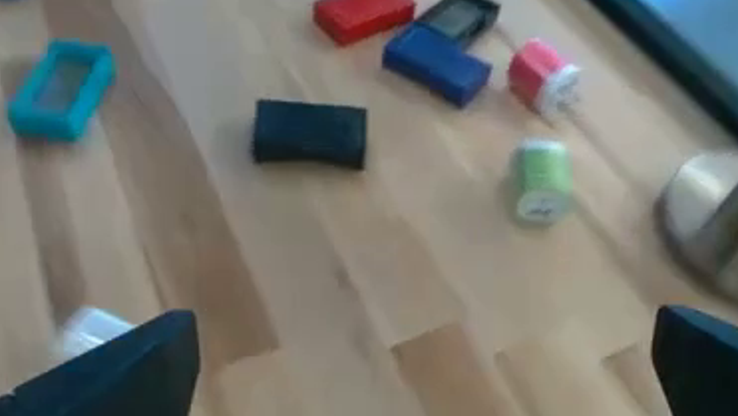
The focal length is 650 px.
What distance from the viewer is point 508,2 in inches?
18.97

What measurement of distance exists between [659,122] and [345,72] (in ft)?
0.678

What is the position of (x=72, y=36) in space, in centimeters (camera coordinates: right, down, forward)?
(-18.3, -10.5, 39.9)

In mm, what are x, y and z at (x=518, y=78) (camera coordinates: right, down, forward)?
(94, -81, 405)

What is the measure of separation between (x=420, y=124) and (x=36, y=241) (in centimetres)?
21.6

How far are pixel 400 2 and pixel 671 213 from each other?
8.68 inches

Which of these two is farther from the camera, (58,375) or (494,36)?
(494,36)

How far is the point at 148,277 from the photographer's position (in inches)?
11.84

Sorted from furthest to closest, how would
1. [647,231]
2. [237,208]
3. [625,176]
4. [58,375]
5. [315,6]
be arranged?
[315,6], [625,176], [647,231], [237,208], [58,375]

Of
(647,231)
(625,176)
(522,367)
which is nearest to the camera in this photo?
(522,367)

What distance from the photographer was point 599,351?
305 millimetres

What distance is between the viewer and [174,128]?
361 mm

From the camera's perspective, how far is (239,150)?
0.358 m

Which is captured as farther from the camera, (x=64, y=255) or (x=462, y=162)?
(x=462, y=162)

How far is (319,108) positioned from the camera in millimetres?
361

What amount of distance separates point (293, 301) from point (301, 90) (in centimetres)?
14.7

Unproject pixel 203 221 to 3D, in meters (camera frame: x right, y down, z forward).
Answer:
(-0.083, 0.007, 0.325)

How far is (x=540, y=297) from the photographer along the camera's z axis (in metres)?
0.321

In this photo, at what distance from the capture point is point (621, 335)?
31.2cm

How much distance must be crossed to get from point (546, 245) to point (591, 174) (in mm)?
67

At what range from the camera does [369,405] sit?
0.903 ft

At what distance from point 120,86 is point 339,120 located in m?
0.132

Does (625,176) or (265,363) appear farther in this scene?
(625,176)
